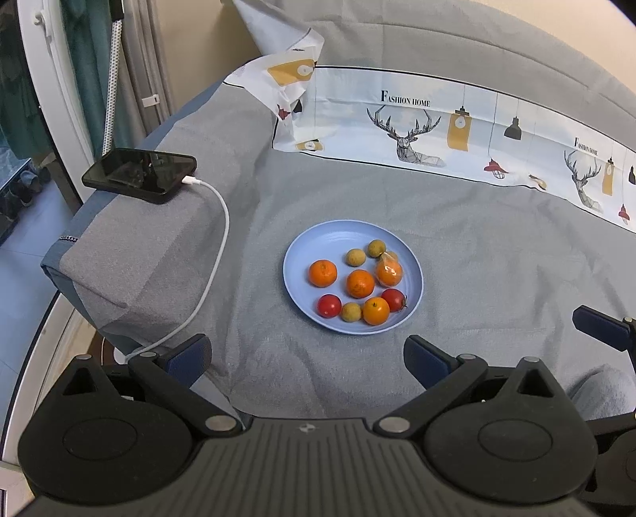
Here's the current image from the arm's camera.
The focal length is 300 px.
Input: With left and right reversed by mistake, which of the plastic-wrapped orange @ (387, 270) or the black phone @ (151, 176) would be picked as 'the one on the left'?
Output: The plastic-wrapped orange.
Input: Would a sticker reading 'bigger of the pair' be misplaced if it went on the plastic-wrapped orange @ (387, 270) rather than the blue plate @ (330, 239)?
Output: Yes.
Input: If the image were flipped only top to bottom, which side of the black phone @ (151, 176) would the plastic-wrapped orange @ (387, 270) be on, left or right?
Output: Right.
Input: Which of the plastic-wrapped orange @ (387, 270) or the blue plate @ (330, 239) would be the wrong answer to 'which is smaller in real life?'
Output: The blue plate.
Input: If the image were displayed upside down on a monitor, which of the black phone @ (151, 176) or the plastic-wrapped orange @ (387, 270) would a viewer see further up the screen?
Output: The plastic-wrapped orange.
